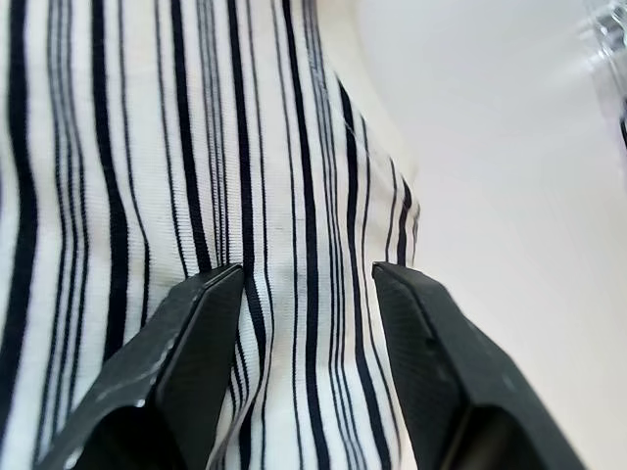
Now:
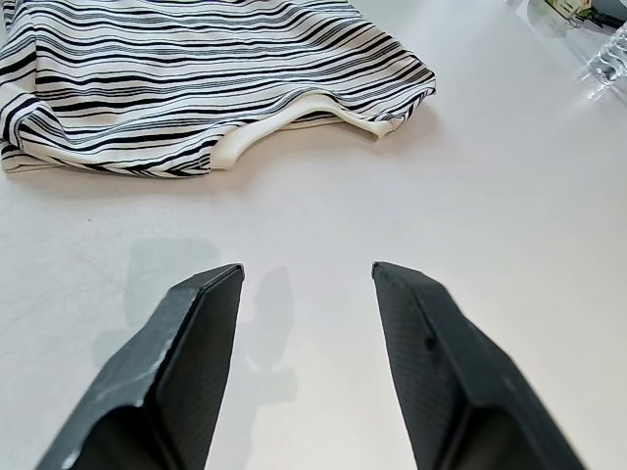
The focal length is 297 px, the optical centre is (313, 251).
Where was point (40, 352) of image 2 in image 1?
out of view
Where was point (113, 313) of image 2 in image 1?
out of view
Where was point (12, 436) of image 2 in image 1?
out of view
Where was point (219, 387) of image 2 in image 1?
on the gripper
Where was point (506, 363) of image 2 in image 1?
on the gripper
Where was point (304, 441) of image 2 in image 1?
out of view
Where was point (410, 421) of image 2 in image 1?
on the gripper
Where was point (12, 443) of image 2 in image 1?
out of view
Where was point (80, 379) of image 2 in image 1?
out of view
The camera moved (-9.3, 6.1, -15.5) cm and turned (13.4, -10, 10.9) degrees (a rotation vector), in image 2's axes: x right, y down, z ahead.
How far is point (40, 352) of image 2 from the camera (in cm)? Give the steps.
Same point in image 1: out of view, so can't triangulate
Depth by eye ≈ 13.2 cm
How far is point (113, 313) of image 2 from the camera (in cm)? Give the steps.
Same point in image 1: out of view, so can't triangulate
Depth by eye ≈ 14.7 cm
